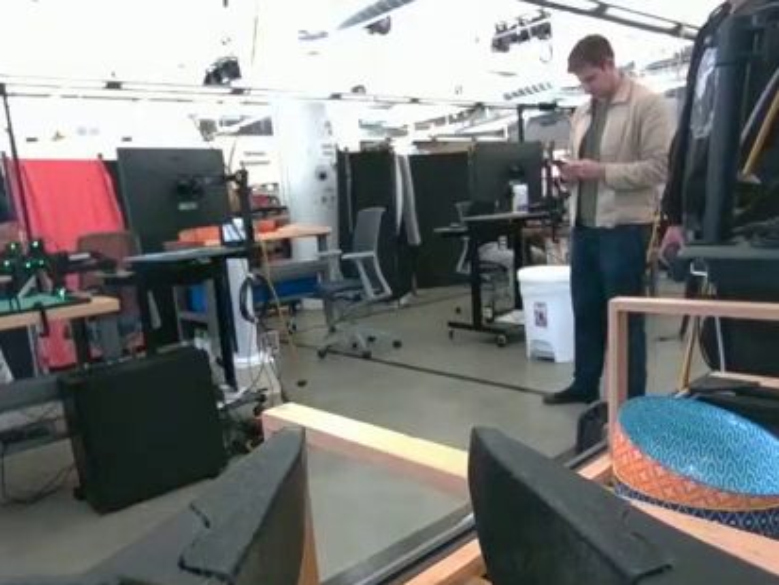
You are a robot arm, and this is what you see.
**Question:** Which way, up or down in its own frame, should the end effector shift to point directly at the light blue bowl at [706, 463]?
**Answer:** down

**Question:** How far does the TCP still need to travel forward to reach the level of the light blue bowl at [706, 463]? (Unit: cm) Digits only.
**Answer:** 25.8

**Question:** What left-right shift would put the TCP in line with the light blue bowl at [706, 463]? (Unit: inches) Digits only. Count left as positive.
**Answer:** -9.4

